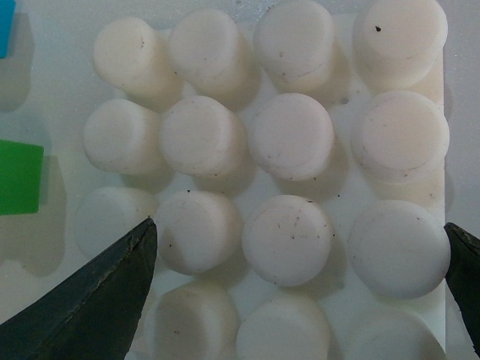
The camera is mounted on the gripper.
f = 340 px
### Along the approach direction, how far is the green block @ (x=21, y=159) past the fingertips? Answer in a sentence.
Along the gripper's pointing direction, the green block @ (x=21, y=159) lies ahead of the fingertips by 0.050 metres.

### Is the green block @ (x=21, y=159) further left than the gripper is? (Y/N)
Y

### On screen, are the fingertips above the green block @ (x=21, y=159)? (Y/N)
N.

